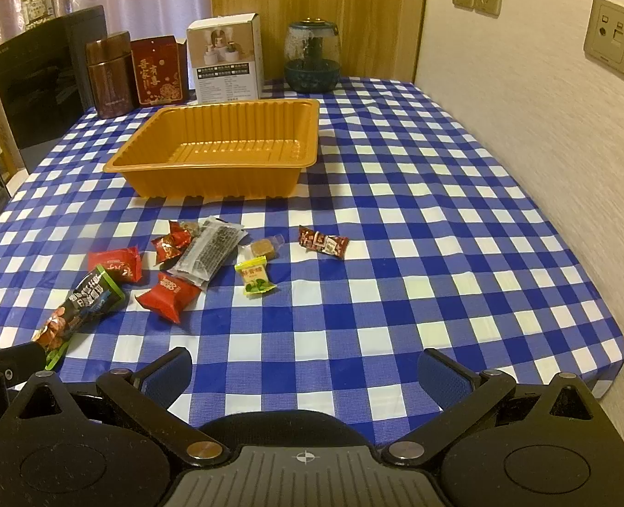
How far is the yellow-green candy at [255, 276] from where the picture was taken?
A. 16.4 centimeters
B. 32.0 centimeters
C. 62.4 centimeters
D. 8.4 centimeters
B.
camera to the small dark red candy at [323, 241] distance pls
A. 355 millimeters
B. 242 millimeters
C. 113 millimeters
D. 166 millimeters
A.
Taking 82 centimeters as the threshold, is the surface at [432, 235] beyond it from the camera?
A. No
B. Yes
A.
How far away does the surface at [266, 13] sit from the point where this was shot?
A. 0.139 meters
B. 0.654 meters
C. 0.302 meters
B.
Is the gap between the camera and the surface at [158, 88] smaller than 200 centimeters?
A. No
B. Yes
B.
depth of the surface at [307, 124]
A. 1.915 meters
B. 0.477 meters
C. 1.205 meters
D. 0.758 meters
B.
